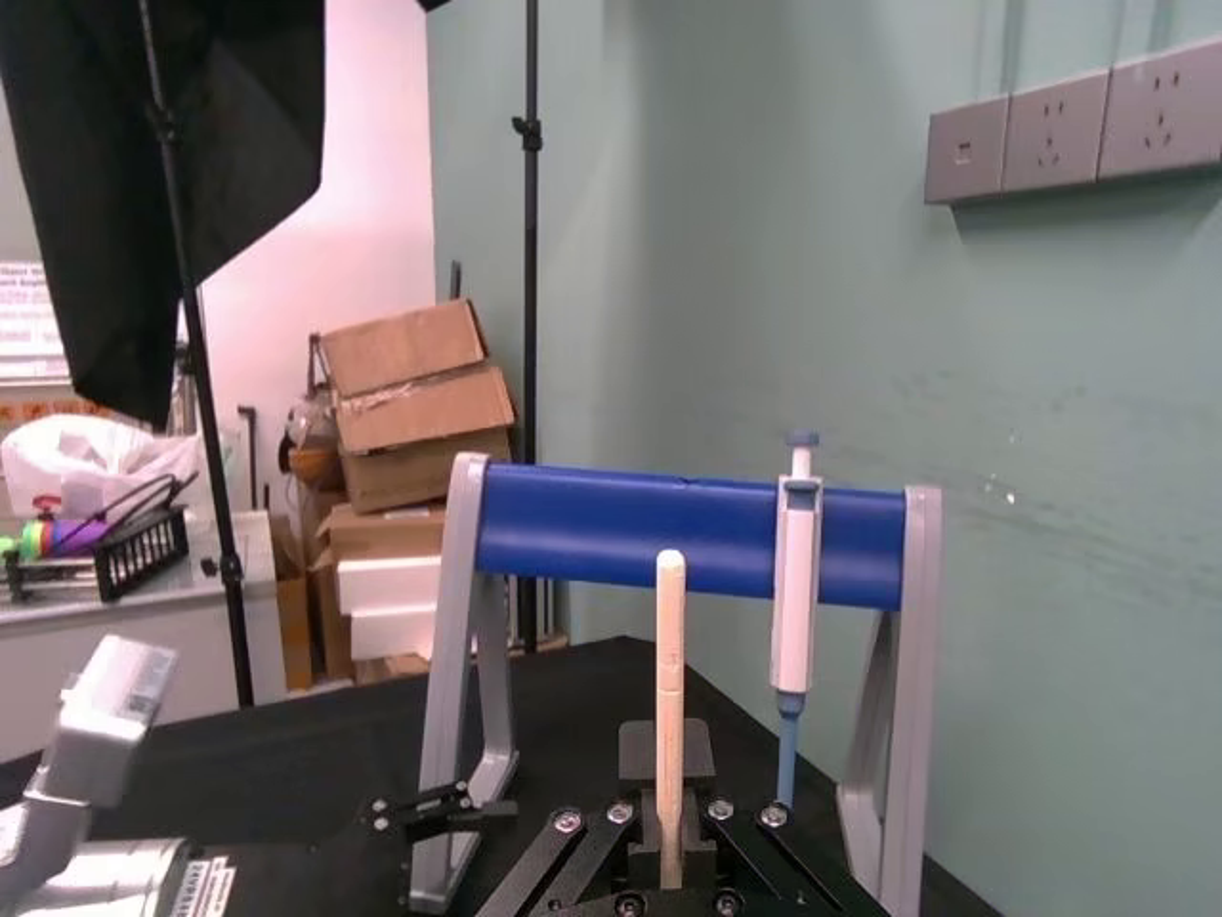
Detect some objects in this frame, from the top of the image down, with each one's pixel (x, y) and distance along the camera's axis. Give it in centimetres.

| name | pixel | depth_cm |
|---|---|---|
| black softbox light | [243, 79] | 103.2 |
| gray wall socket | [1165, 109] | 56.7 |
| gray wall socket | [1053, 134] | 64.0 |
| gray wall socket | [967, 144] | 71.3 |
| cardboard box | [417, 390] | 171.7 |
| white plastic bag | [88, 463] | 121.8 |
| cardboard box | [314, 505] | 209.3 |
| cardboard box | [344, 533] | 167.1 |
| black basket | [153, 541] | 115.3 |
| blue and gray rack | [799, 543] | 41.8 |
| cardboard box | [289, 562] | 225.3 |
| white box | [392, 583] | 166.8 |
| white box | [386, 633] | 165.4 |

